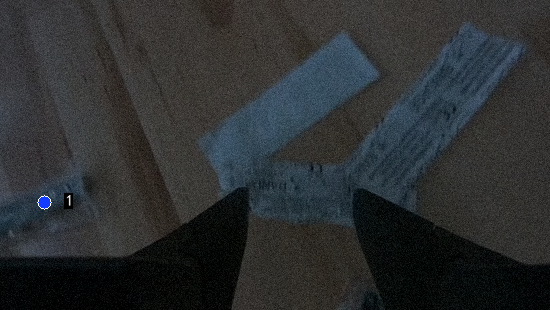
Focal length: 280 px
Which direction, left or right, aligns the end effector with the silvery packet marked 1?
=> left
